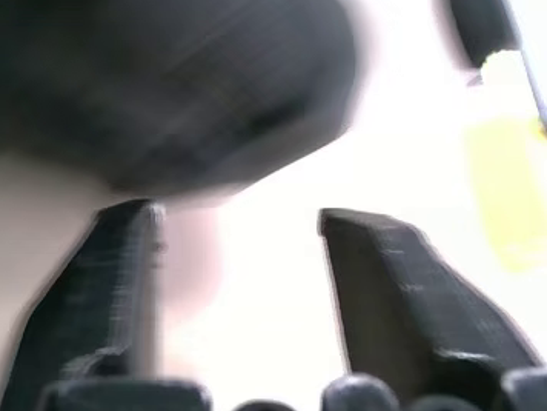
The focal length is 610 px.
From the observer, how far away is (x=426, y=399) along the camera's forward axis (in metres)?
0.068

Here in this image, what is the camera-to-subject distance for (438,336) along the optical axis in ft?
0.233

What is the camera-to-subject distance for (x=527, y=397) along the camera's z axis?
0.214ft

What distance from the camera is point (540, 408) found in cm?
6.4

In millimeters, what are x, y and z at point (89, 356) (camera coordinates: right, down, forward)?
(-20, 17, 66)

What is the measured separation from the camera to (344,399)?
0.213ft

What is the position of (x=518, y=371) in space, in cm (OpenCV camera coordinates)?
(2.6, 1.8, 6.9)

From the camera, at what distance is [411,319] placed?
0.074 metres

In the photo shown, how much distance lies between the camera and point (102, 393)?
0.061 meters

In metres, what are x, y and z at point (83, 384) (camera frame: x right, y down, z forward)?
(-0.020, 0.019, 0.062)

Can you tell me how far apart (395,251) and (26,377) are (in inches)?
1.95

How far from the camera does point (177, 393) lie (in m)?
0.062

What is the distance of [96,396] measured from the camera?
6.1 cm
